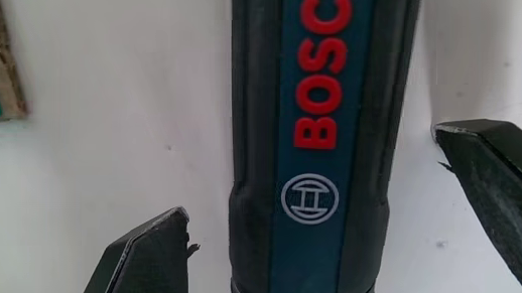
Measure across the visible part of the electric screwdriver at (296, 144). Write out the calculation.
True size ≈ 3.2 cm
Edge pixels: (232, 144), (394, 145)
Apparent size = √((394 − 232)² + (145 − 144)²) = 162 px
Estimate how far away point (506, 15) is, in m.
0.091
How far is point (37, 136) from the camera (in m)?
0.118
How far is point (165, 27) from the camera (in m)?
0.097
